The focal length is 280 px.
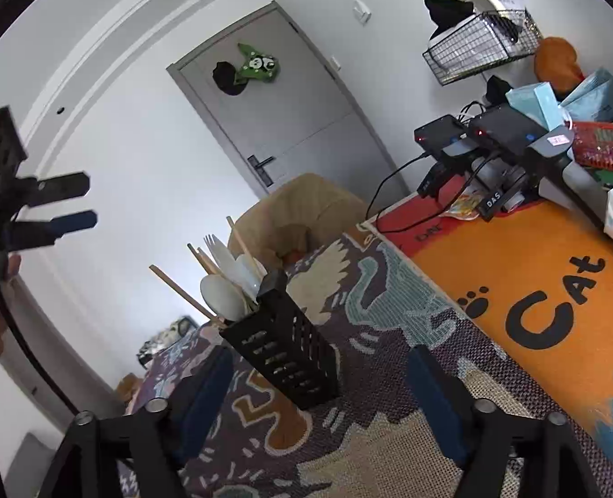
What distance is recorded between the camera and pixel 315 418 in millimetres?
229

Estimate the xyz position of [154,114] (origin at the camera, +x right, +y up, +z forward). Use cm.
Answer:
(-105.1, 95.1, 155.7)

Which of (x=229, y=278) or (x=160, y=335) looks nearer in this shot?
(x=229, y=278)

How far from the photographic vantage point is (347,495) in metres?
0.139

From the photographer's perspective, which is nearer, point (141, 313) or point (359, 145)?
point (359, 145)

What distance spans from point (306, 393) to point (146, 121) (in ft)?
6.656

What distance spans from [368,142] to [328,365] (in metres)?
1.710

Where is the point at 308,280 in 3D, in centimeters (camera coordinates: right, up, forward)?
(0.4, -5.8, 51.6)

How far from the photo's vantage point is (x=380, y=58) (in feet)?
3.076

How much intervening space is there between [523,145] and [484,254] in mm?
140

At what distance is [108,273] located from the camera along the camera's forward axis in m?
1.881

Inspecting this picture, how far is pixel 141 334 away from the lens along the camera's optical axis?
2074mm

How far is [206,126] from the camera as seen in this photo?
1.622 meters

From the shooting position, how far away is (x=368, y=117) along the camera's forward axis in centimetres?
160.6

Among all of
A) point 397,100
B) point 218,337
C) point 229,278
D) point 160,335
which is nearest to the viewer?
point 229,278

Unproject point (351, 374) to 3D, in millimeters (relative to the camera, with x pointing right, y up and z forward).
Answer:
(45, -124, 254)

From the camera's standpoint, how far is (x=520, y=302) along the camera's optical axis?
0.198 metres

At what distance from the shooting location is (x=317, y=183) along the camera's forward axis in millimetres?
758

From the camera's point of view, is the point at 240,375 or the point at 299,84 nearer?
the point at 240,375

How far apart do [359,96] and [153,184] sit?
4.811 ft

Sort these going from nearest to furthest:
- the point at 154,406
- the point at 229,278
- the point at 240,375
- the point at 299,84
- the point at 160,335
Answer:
the point at 154,406 → the point at 229,278 → the point at 240,375 → the point at 299,84 → the point at 160,335

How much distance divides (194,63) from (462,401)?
2082 millimetres

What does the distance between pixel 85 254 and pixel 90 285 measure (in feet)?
0.947
